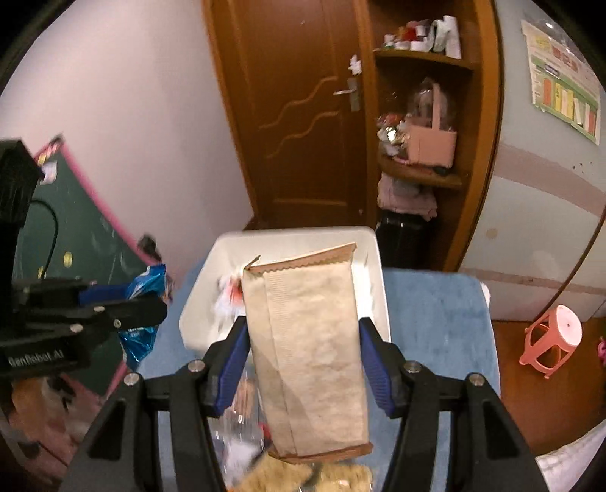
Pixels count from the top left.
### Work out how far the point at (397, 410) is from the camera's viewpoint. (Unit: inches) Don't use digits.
Two inches

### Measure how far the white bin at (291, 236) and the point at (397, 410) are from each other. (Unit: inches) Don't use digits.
Sixteen inches

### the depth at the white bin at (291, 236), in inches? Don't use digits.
Eighteen inches

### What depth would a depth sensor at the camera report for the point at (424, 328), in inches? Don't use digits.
Fourteen inches

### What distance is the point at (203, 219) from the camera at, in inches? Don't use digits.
Forty-nine inches

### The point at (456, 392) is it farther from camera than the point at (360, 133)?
Nope

